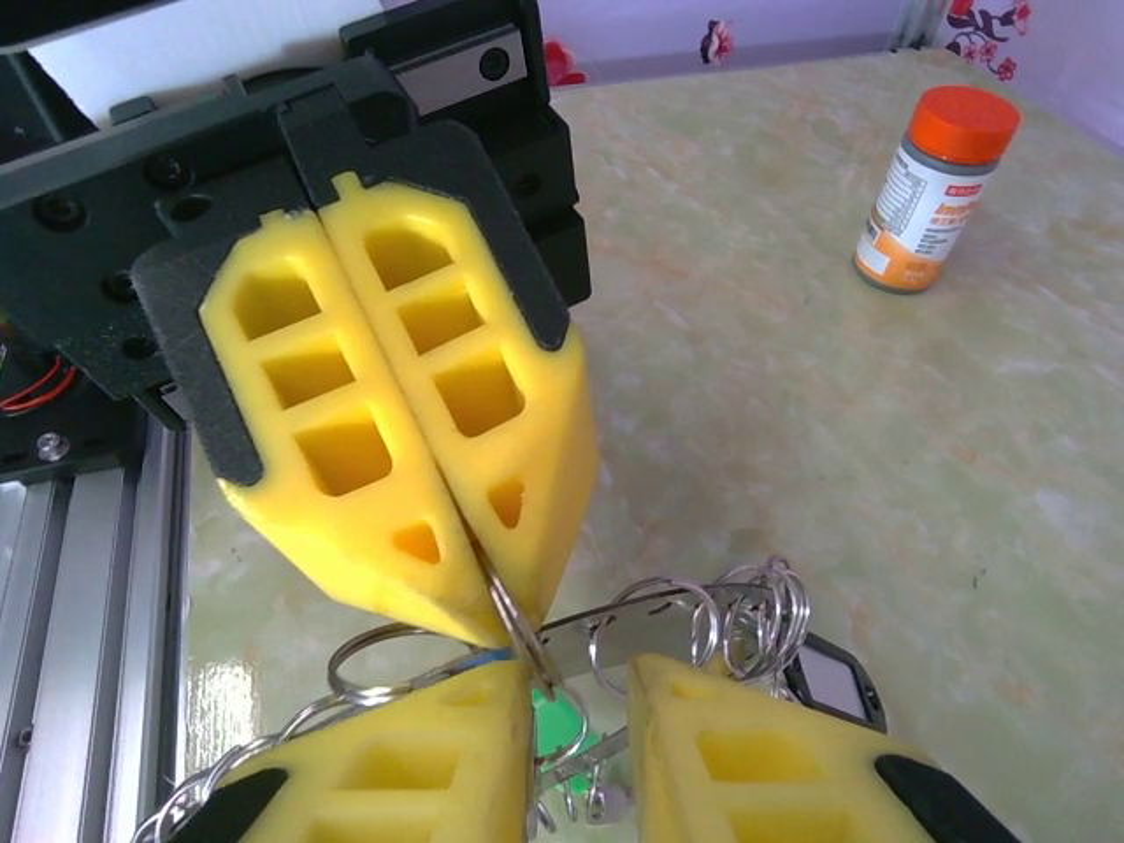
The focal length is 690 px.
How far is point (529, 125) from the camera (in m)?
0.135
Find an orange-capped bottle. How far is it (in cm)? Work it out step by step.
Position in the image: (961, 127)
Edge pixels: (891, 168), (971, 208)
Size in the image = √((971 − 891)² + (208 − 168)²) = 89 px
Real size ≈ 4.9 cm
Depth = focal length × real size ÷ size in the image = 690 × 4.9 ÷ 89 = 38.0 cm
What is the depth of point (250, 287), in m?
0.094
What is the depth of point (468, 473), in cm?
8.8
